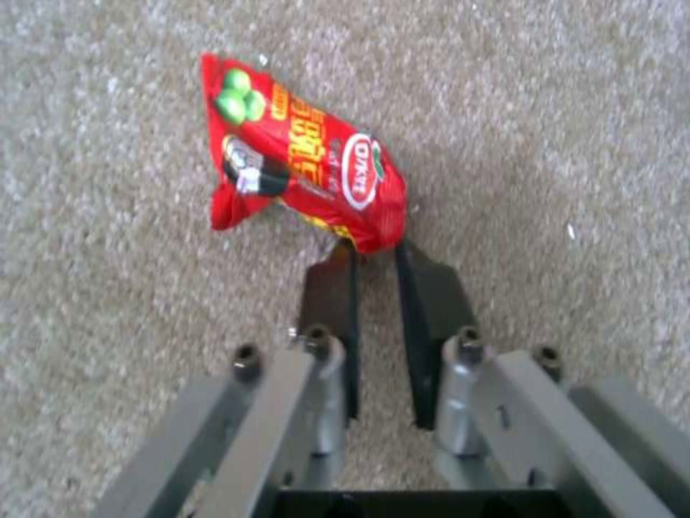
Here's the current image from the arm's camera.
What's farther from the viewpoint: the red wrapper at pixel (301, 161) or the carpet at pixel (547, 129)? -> carpet
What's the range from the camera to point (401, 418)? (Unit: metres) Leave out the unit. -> 0.12
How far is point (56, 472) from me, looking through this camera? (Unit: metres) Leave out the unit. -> 0.12
